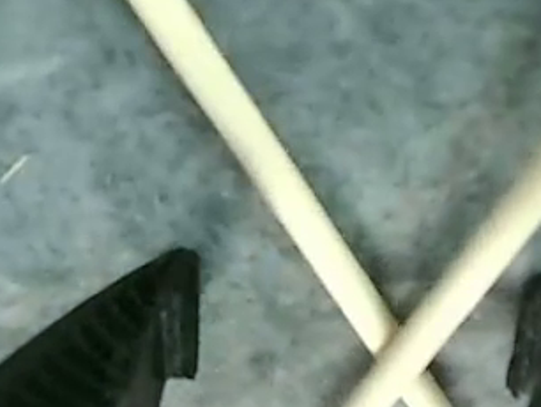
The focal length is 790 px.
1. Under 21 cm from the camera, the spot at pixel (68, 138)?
Yes.
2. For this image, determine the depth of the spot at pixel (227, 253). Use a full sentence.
The spot at pixel (227, 253) sits 12 cm from the camera.
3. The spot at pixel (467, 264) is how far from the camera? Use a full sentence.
From where the picture was taken, the spot at pixel (467, 264) is about 11 cm away.
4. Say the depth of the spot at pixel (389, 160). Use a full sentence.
The spot at pixel (389, 160) lies at roughly 11 cm from the camera.
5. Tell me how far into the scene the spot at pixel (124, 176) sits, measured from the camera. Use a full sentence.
The spot at pixel (124, 176) is at a depth of 11 cm.
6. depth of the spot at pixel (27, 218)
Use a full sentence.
From the lens, the spot at pixel (27, 218) is about 12 cm away.
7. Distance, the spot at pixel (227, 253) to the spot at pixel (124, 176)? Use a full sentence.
Going straight from the spot at pixel (227, 253) to the spot at pixel (124, 176) covers 2 cm.
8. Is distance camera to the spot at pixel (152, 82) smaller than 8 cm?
No.
